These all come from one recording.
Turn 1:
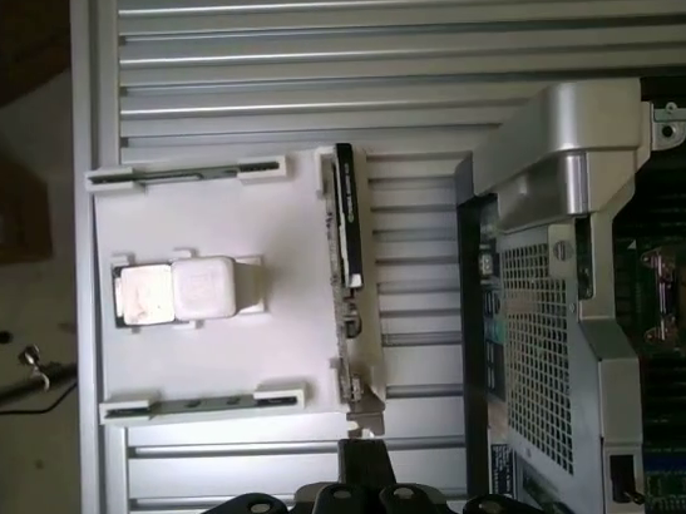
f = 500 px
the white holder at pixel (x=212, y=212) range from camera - 36.9 cm
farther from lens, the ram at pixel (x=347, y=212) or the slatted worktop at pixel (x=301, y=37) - the slatted worktop
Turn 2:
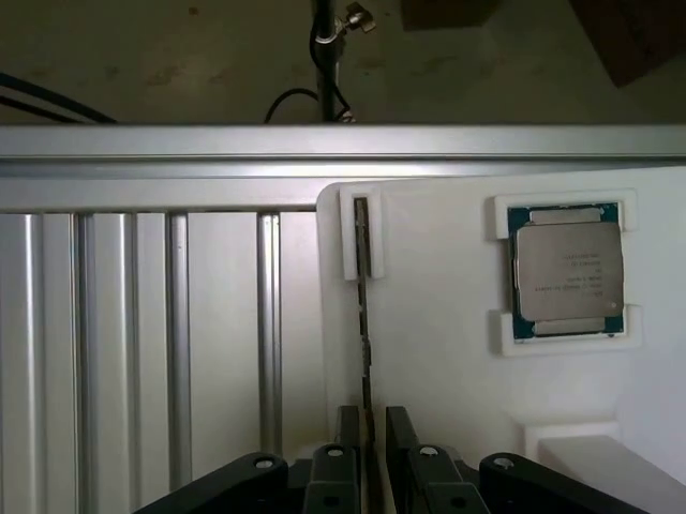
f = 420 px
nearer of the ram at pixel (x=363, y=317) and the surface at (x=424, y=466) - the surface at (x=424, y=466)
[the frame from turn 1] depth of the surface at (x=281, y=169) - 35.2 cm
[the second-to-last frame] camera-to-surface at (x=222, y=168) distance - 35.2 cm
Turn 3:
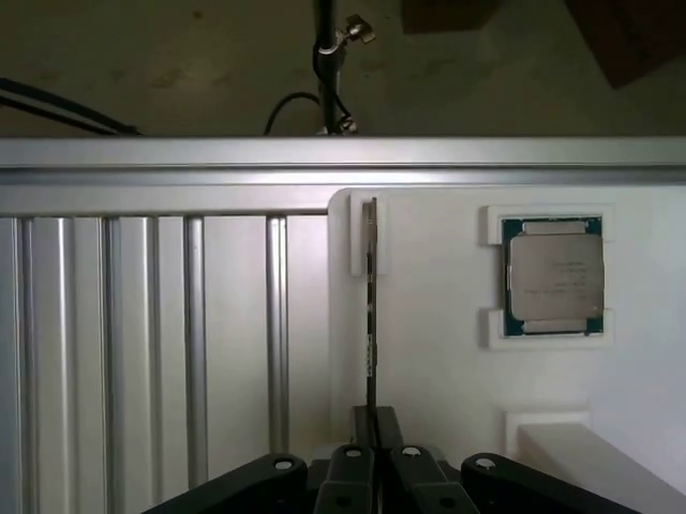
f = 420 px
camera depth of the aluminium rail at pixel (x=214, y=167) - 20.3 cm
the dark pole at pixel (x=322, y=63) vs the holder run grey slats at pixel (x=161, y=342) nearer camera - the holder run grey slats
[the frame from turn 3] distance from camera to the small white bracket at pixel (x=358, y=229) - 18.4 cm
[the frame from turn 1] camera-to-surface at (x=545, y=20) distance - 38.7 cm
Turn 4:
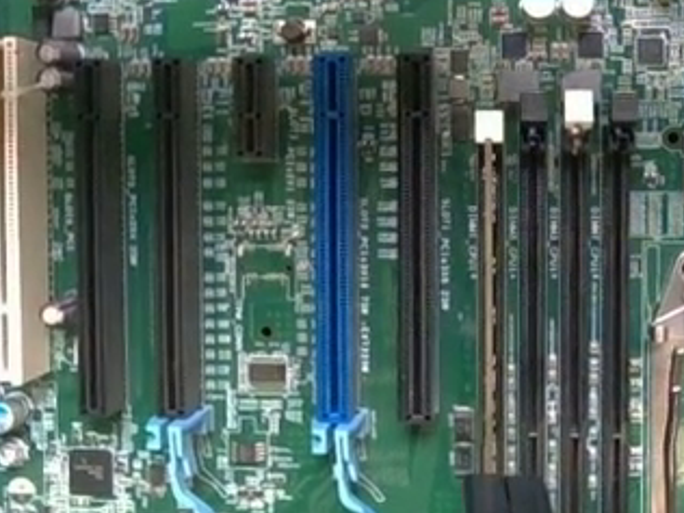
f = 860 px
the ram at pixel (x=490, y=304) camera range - 20.9 cm
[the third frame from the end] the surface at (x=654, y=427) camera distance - 17.9 cm
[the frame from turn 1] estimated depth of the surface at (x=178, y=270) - 22.5 cm
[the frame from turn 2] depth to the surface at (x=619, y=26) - 97.8 cm
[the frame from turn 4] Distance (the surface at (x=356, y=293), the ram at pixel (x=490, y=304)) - 3.4 cm
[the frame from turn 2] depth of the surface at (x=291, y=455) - 18.4 cm
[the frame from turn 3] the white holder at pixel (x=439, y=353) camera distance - 19.6 cm
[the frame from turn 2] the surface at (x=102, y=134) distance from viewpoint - 18.1 cm
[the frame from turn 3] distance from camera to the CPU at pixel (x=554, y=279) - 18.4 cm
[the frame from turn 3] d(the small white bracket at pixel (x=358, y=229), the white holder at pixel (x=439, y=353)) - 6.9 cm
